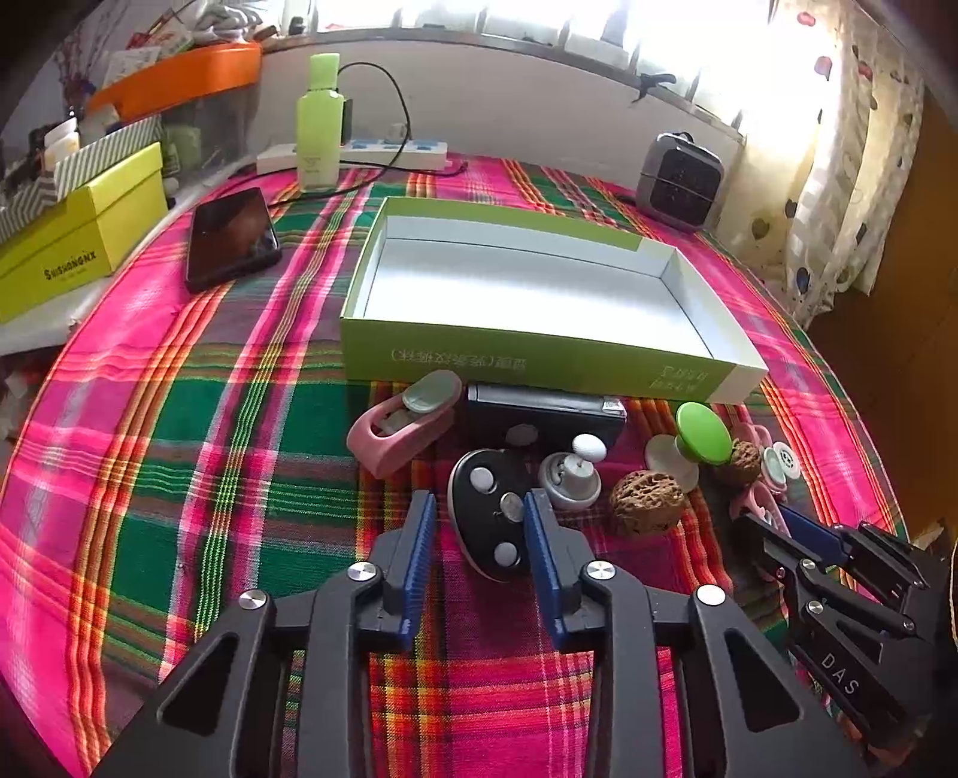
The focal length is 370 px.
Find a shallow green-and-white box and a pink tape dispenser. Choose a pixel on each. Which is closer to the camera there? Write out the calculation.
Shallow green-and-white box: at (487, 292), depth ~ 22.3 cm
Pink tape dispenser: at (397, 428), depth ~ 13.4 cm
Depths: 13.4 < 22.3
Closer to the camera: pink tape dispenser
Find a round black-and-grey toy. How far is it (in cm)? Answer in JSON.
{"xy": [490, 482], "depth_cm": 12.3}
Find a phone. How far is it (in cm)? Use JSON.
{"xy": [234, 241], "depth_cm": 21.4}
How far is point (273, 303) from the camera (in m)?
0.192
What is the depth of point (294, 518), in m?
0.121
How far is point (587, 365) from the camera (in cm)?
16.4
